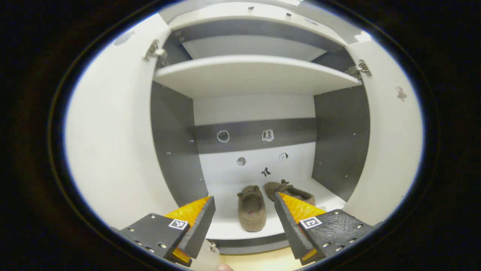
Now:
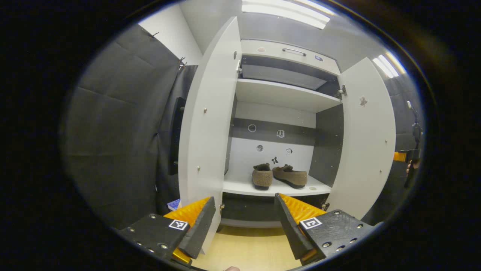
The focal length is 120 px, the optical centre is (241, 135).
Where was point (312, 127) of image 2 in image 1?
[310, 116]
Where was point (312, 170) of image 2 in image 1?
[316, 175]
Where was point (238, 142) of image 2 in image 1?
[209, 160]
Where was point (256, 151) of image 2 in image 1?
[237, 166]
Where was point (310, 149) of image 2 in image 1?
[311, 147]
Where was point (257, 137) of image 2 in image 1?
[234, 147]
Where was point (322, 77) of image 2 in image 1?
[320, 45]
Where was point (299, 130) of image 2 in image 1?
[294, 125]
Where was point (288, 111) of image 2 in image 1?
[274, 100]
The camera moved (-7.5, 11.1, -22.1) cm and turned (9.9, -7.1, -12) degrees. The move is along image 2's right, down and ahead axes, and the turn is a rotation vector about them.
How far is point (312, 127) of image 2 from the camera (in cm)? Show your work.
Same point in image 1: (310, 116)
Lens distortion: too large to triangulate
Depth by eye ≈ 61.3 cm
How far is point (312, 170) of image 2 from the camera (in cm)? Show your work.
Same point in image 1: (316, 175)
Lens distortion: too large to triangulate
Depth by eye ≈ 56.8 cm
